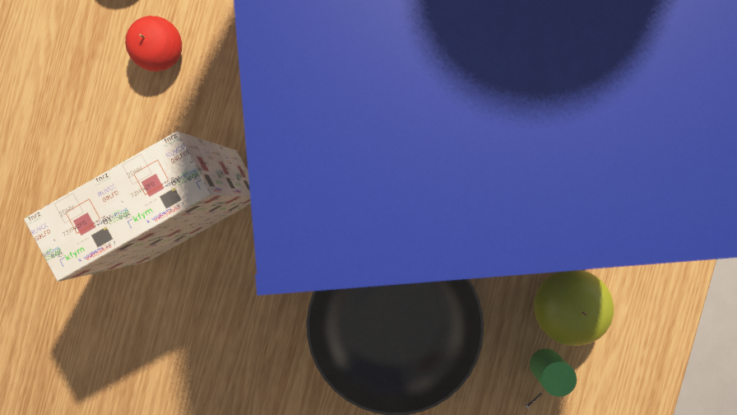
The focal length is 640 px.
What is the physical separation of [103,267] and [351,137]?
0.471 meters

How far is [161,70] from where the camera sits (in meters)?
0.731

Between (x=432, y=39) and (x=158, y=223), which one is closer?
(x=432, y=39)

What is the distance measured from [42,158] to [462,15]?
689 millimetres

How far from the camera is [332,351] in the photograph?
28.56 inches

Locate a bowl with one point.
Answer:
(396, 342)

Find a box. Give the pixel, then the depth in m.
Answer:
(141, 207), 0.553 m

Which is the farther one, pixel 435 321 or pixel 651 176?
pixel 435 321

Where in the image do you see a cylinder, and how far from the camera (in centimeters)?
(553,372), 67.2 centimeters

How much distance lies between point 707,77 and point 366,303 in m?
0.558

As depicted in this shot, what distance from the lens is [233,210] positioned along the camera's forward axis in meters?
0.723

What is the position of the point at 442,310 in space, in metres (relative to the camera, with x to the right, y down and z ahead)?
(0.086, 0.119, 0.733)

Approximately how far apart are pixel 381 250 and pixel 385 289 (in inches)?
20.53

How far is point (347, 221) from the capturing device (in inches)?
8.88

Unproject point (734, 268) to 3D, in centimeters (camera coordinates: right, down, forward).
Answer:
(90.2, 14.9, 157.0)

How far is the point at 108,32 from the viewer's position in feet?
2.494

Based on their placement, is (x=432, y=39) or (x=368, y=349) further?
(x=368, y=349)

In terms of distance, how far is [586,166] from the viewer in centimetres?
22.1

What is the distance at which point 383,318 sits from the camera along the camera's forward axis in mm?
740

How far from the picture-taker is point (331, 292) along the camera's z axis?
0.723m
